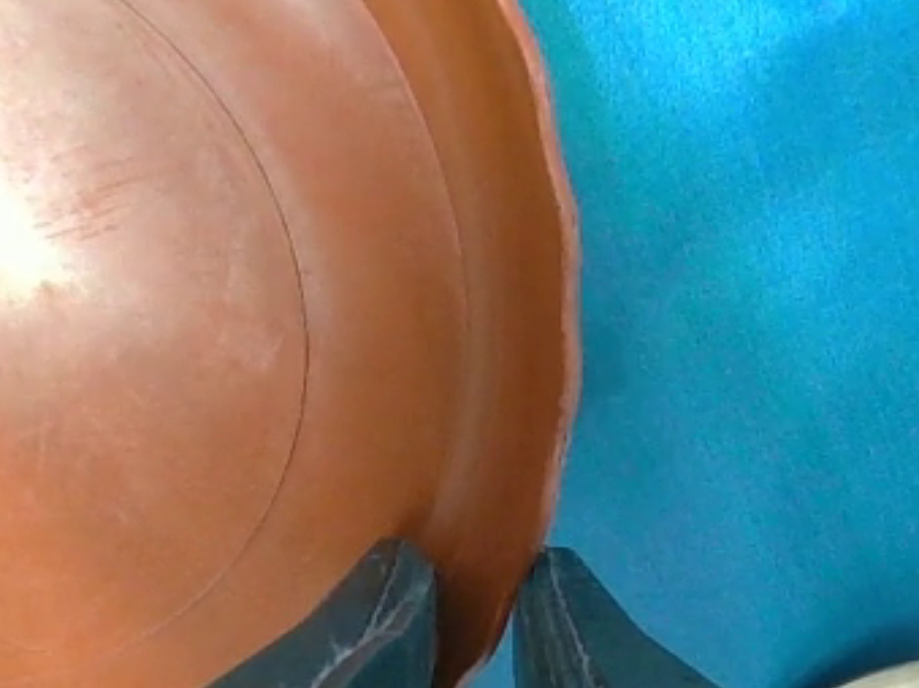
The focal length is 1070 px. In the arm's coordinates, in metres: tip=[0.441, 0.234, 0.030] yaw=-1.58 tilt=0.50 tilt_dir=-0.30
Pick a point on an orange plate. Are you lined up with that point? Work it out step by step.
Orange plate: at (101, 228)
Spot straight below the gripper: (471, 563)
Offset right in the image ~ -0.044 m
Offset up in the image ~ 0.047 m
Image right, in the arm's axes = (cos(yaw), sin(yaw)) = (cos(-1.58), sin(-1.58)) = (-0.009, -1.000)
Image up, in the arm's axes = (-sin(yaw), cos(yaw)) = (1.000, -0.009)
Move = offset right * image right + offset up * image up = -0.044 * (-0.009, -1.000) + 0.047 * (1.000, -0.009) = (0.047, 0.044) m
Target = tip + move = (0.441, 0.234) + (0.047, 0.044) = (0.488, 0.278) m
Length of the move = sqrt(0.047**2 + 0.044**2) = 0.064 m
Lined up (within 0.02 m)? 0.064 >= 0.02, so no
